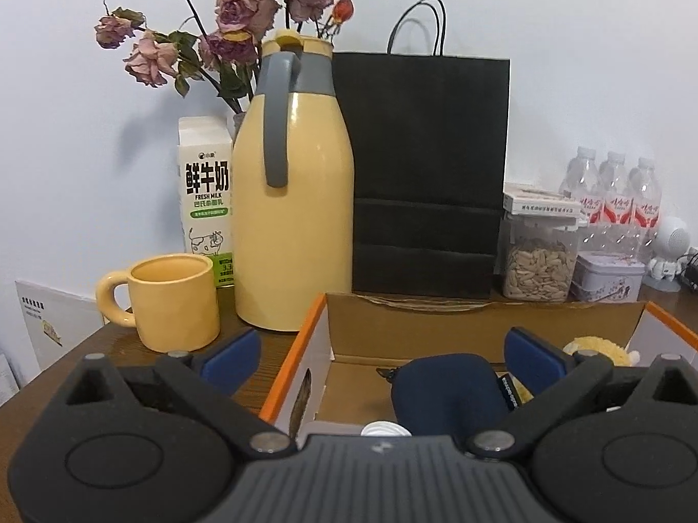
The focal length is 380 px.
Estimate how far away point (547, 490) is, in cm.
4.4
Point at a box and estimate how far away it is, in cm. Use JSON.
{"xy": [204, 151], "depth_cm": 44.3}
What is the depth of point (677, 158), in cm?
55.5
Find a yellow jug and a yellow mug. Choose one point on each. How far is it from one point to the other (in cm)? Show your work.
Yellow jug: at (292, 162), depth ≈ 35.1 cm
Yellow mug: at (173, 295), depth ≈ 31.4 cm
Difference in the image plane ≈ 16.5 cm
Depth difference = 35.1 - 31.4 = 3.7 cm
Distance = sqrt(difference in the image plane^2 + depth difference^2) = sqrt(16.5^2 + 3.7^2) = 16.9 cm
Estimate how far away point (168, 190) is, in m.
0.636
